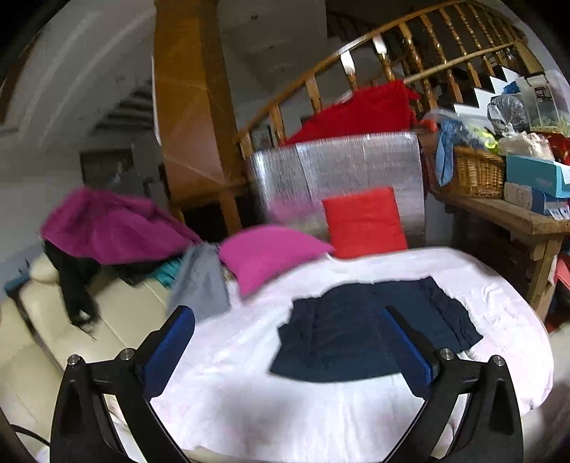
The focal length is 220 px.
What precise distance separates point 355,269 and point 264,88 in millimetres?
4176

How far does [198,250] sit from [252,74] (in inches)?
142.61

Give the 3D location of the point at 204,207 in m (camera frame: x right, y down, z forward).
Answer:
(-0.427, -0.190, 1.105)

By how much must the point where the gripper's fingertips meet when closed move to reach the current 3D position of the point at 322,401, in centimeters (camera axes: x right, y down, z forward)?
(7.7, 27.9, 21.5)

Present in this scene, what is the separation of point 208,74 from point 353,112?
0.84m

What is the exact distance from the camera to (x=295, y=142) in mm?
1115

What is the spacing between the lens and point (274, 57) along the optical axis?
2648 mm

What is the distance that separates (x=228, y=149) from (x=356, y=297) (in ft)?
3.28

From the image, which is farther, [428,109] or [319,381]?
[428,109]

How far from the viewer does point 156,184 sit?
3.91 meters

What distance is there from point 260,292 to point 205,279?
225mm

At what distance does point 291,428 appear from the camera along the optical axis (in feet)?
0.97

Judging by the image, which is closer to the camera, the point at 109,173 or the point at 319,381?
the point at 319,381

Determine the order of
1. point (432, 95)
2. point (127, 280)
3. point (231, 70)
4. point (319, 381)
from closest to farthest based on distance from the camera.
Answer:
point (319, 381) < point (127, 280) < point (432, 95) < point (231, 70)

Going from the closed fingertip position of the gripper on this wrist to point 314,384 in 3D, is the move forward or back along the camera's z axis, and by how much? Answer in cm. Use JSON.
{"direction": "forward", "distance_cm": 26.1}

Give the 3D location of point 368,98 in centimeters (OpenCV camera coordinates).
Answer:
(46.2, -80.0, 94.4)

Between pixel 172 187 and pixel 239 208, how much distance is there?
41.1 cm

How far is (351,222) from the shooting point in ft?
3.50

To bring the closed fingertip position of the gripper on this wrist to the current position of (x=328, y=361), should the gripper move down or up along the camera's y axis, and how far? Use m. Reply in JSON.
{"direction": "down", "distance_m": 0.208}

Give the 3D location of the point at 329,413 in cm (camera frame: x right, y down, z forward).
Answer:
(8.5, 32.3, 31.4)

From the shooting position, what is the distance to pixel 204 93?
89.4 cm

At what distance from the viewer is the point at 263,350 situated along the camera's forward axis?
1.730ft

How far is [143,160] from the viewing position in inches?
145.94

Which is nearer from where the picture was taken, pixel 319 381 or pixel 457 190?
pixel 319 381

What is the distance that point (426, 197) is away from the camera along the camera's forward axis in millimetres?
1025

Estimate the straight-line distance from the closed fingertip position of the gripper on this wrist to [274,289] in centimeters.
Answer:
70.0

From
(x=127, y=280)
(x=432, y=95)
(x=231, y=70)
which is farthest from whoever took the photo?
(x=231, y=70)
